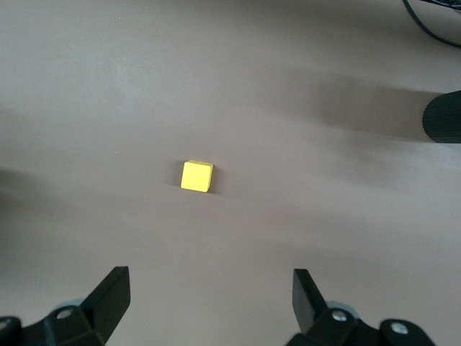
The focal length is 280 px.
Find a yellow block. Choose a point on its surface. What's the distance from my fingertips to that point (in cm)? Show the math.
Where the fingertips would meet: at (213, 275), depth ≈ 16.4 cm
Yellow block: at (197, 172), depth ≈ 51.3 cm
Forward = object depth − fingertip depth = 51.3 − 16.4 = 34.9 cm
Right of the fingertips ≈ -5.3 cm
Down from the fingertips ≈ -6.3 cm
Distance = √(forward² + right² + down²) = √(34.9² + (-5.3)² + (-6.3)²) = 35.9 cm
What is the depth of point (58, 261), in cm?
59.5
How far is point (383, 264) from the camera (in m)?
0.583
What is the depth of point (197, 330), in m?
0.611
